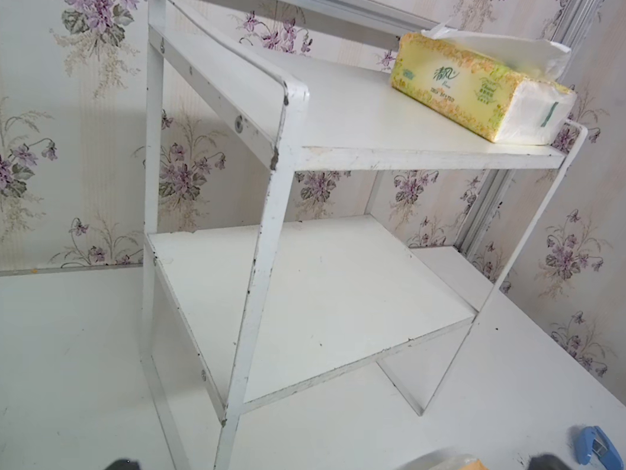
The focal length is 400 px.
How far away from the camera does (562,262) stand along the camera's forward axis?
2.561 ft

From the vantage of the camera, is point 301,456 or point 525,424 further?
point 525,424

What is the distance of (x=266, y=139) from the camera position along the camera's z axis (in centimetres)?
17.6

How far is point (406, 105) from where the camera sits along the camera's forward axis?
31.8 cm

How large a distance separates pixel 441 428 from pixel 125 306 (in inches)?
17.01

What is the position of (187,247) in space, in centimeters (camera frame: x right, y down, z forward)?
(-11.8, 1.2, 38.9)

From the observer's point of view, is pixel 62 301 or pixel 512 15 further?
pixel 512 15

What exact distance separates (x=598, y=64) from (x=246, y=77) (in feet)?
2.547

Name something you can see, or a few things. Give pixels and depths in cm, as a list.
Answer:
- small blue stapler (598, 448): 50.2 cm

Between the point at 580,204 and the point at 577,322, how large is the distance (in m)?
0.219

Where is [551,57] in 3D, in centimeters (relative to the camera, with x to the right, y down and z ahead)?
(16.1, -11.1, 26.2)

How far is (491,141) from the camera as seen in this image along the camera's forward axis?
0.955ft

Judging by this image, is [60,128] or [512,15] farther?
[512,15]

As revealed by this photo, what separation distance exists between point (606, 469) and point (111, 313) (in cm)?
67.1

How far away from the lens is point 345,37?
0.588 meters

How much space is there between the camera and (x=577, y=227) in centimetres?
75.4

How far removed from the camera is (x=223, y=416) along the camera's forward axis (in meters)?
0.258

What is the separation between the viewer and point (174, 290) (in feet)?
1.105
